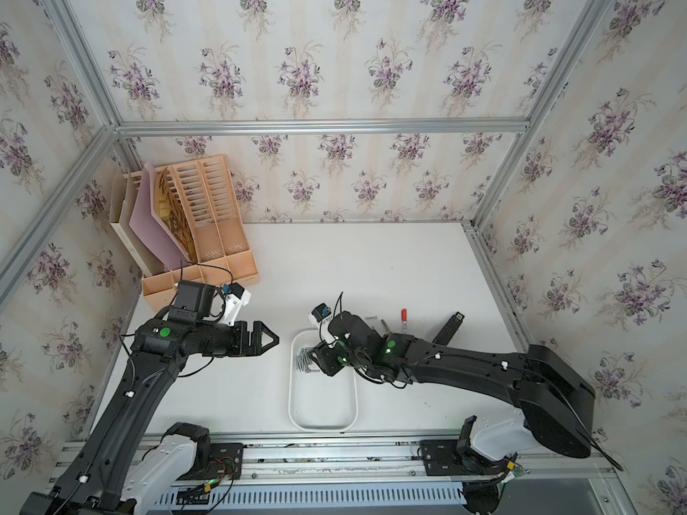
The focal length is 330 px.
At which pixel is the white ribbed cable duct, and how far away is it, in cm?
(406, 495), 71.4 cm
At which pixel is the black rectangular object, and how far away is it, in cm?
(445, 334), 94.7 cm
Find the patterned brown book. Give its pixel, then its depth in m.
(170, 210), 0.994 m
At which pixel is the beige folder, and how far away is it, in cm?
(122, 206), 84.2 cm
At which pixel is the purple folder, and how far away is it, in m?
(145, 223), 0.856 m
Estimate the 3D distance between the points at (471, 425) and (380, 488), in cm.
24.0
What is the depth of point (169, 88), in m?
0.904
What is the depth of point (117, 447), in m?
0.409
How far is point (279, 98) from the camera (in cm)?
93.5
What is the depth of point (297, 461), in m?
0.758
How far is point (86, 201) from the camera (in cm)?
87.0
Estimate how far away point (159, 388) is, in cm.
53.7
